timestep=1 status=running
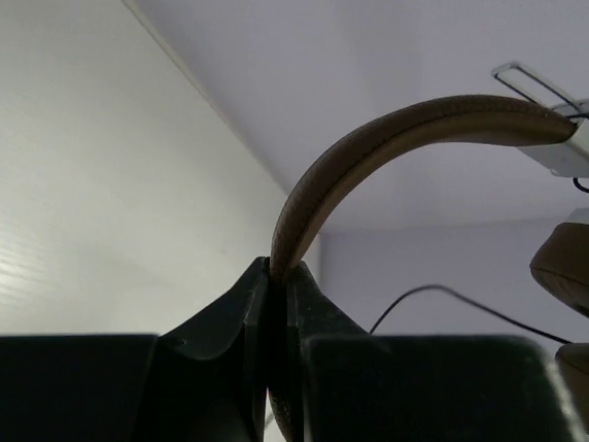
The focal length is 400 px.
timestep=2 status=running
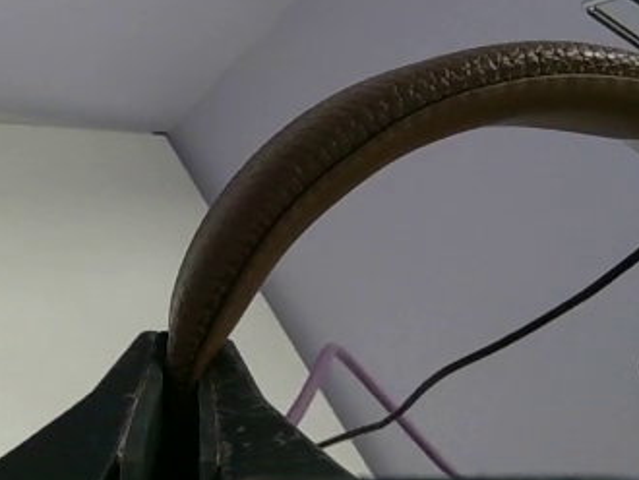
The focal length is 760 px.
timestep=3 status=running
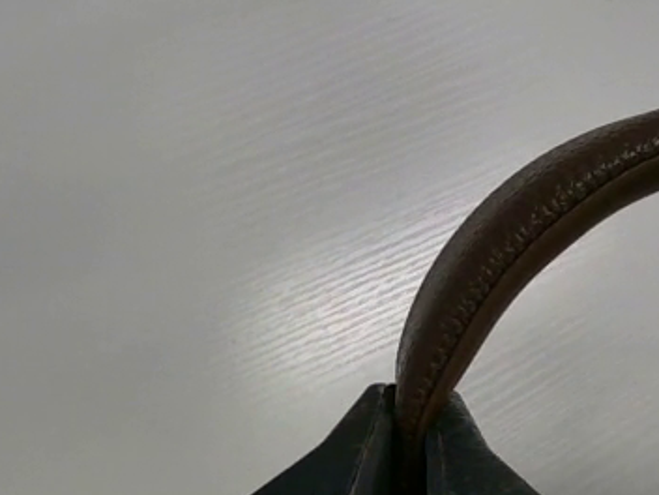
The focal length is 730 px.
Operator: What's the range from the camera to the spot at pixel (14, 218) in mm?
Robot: 292
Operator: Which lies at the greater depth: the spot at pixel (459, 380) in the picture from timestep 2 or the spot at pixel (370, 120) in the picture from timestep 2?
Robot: spot at pixel (459, 380) in the picture from timestep 2
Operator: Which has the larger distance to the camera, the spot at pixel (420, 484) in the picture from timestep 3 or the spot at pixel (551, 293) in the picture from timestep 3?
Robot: spot at pixel (551, 293) in the picture from timestep 3
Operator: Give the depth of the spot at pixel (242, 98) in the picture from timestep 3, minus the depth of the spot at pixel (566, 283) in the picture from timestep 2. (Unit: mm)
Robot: -487
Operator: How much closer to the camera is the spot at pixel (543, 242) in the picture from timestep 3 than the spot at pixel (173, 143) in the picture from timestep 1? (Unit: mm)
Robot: 374
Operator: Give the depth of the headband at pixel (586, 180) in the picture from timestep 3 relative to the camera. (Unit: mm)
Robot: 115
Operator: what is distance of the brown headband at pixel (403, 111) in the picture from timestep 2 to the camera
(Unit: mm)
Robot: 120
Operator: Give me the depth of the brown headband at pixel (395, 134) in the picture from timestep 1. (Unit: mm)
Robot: 118
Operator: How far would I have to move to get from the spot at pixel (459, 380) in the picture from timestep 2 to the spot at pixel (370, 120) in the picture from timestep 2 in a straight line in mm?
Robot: 772
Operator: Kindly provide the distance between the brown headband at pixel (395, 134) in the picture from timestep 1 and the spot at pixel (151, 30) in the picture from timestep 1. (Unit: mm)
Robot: 448
